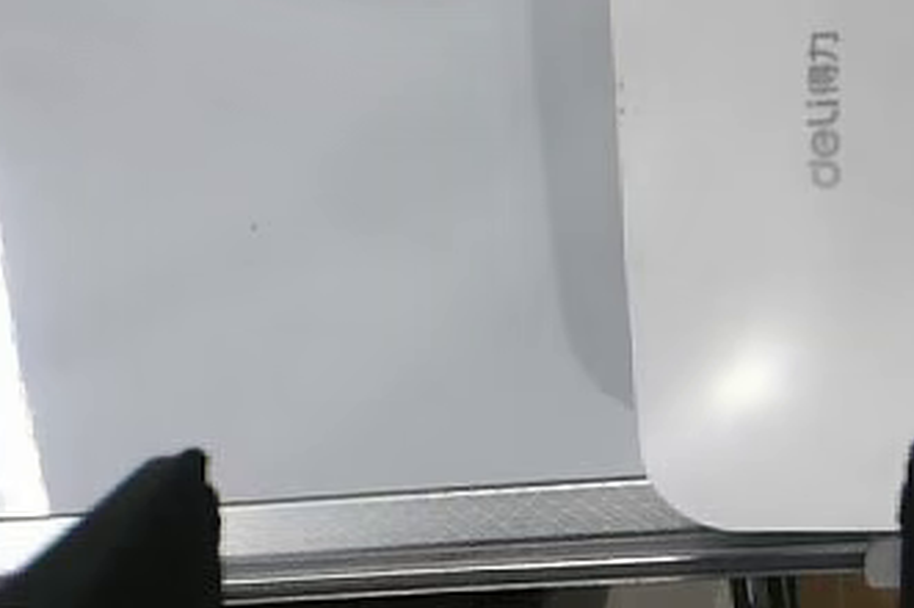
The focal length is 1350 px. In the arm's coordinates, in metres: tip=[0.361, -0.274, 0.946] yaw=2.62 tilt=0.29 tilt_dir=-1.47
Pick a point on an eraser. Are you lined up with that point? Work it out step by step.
Eraser: at (824, 87)
Going straight down, the gripper lands at: (642, 295)
Offset right in the image: about 0.027 m
Offset up in the image: about 0.033 m
Image right, in the arm's axes = (cos(yaw), sin(yaw)) = (cos(2.62), sin(2.62)) = (-0.867, 0.498)
Image up, in the arm's axes = (-sin(yaw), cos(yaw)) = (-0.498, -0.867)
Move = offset right * image right + offset up * image up = 0.027 * (-0.867, 0.498) + 0.033 * (-0.498, -0.867) = (-0.040, -0.015) m
Target = tip + move = (0.361, -0.274) + (-0.040, -0.015) = (0.321, -0.289) m
Length of the move = sqrt((-0.040)^2 + (-0.015)^2) = 0.043 m
Lined up (within 0.02 m)? 0.043 >= 0.02, so no
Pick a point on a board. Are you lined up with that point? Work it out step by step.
Board: at (225, 56)
Going straight down, the gripper lands at: (642, 295)
Offset right in the image: about -0.083 m
Offset up in the image: about 0.036 m
Image right, in the arm's axes = (cos(yaw), sin(yaw)) = (cos(2.62), sin(2.62)) = (-0.867, 0.498)
Image up, in the arm's axes = (-sin(yaw), cos(yaw)) = (-0.498, -0.867)
Move = offset right * image right + offset up * image up = -0.083 * (-0.867, 0.498) + 0.036 * (-0.498, -0.867) = (0.054, -0.073) m
Target = tip + move = (0.361, -0.274) + (0.054, -0.073) = (0.415, -0.347) m
Length of the move = sqrt(0.054^2 + (-0.073)^2) = 0.091 m
Lined up (within 0.02 m)? 0.091 >= 0.02, so no
